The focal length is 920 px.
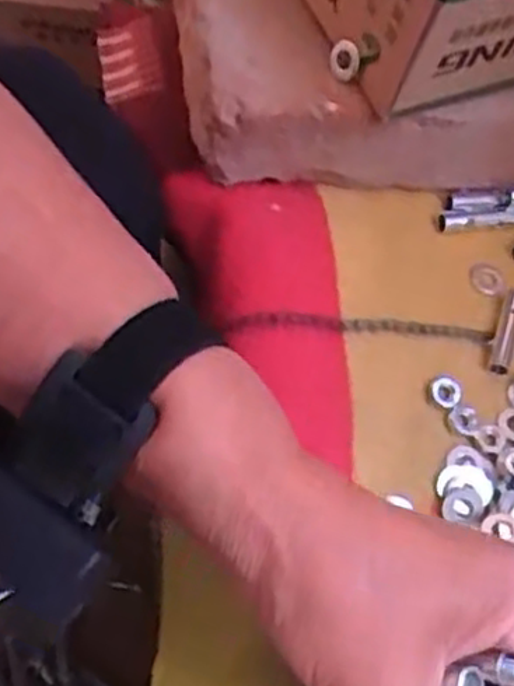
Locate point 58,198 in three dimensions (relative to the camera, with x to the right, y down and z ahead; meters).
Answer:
(-0.063, -0.046, 0.296)

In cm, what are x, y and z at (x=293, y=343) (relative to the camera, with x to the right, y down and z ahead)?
(1.6, 0.0, 39.1)

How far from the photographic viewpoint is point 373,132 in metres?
0.41

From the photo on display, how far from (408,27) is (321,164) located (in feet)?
0.28

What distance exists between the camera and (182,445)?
27.3 centimetres

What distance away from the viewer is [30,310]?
28.1 cm

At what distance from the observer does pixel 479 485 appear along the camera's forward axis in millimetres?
380

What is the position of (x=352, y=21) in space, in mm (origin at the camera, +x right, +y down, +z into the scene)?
(40, -136, 388)

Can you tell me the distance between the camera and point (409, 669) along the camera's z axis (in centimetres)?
25.3

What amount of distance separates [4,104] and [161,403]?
117mm

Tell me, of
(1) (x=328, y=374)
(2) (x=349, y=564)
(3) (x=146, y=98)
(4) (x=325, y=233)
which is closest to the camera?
(2) (x=349, y=564)

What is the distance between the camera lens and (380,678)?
25.2cm

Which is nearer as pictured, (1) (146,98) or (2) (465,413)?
(2) (465,413)

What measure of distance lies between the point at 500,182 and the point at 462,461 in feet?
0.49

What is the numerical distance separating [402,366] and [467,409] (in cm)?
3.4

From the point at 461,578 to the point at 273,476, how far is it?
61mm

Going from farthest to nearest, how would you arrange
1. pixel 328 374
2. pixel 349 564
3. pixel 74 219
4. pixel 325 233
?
1. pixel 325 233
2. pixel 328 374
3. pixel 74 219
4. pixel 349 564

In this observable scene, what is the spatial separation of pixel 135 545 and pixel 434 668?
333mm

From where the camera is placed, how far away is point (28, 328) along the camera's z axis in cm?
28.3

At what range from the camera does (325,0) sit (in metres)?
0.40

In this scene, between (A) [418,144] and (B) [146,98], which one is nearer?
(A) [418,144]

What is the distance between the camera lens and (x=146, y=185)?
1.413ft

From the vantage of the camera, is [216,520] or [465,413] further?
[465,413]
